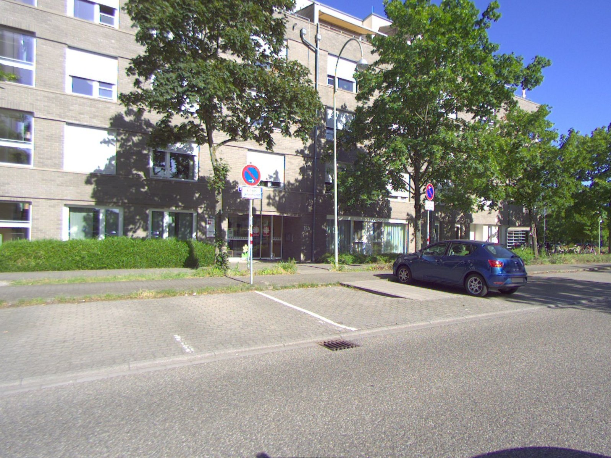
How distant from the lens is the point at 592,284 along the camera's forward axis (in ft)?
41.7

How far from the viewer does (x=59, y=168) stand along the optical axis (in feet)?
47.3

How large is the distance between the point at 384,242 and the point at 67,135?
17.3 meters

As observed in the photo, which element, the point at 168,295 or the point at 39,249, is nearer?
the point at 168,295

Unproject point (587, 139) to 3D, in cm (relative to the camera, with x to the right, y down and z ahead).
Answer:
(1853, -565, 2460)

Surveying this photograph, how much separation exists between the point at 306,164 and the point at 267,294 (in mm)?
12041

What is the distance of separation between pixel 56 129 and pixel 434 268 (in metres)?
14.5

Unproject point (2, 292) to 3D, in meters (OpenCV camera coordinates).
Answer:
(-6.09, 1.22, 7.61)

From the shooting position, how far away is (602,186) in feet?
76.1

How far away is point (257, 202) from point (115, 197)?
625 cm

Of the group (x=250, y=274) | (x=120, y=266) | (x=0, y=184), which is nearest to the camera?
(x=250, y=274)

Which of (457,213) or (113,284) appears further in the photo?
(457,213)

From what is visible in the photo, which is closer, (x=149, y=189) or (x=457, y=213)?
(x=149, y=189)

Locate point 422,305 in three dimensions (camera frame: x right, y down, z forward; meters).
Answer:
(2.50, 1.56, 7.96)

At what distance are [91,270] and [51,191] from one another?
520cm

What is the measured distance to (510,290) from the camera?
34.7ft

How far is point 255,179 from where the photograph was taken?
10.6 m

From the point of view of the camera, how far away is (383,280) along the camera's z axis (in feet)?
36.8

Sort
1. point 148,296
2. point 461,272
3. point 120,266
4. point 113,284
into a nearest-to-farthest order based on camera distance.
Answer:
point 148,296 → point 113,284 → point 461,272 → point 120,266

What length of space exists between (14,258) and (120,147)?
19.4 feet

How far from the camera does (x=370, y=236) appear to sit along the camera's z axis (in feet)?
73.7

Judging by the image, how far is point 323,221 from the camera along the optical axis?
67.6ft

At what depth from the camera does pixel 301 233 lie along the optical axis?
19.9m
